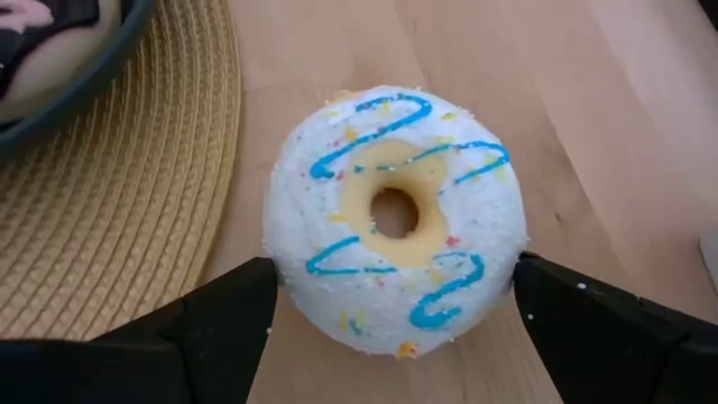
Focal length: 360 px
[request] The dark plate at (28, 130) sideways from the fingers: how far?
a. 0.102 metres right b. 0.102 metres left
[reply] b
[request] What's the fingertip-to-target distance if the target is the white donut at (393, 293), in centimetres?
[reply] 1.7 centimetres.
